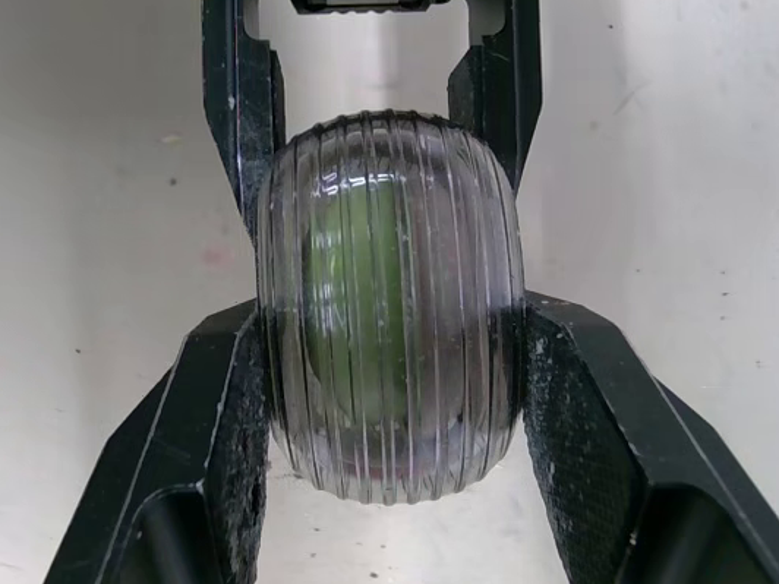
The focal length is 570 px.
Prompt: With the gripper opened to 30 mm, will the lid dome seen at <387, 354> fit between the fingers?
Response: No.

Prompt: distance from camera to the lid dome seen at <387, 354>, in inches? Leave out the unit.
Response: 3.3

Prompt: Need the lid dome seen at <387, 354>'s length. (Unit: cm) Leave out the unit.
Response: 6.5

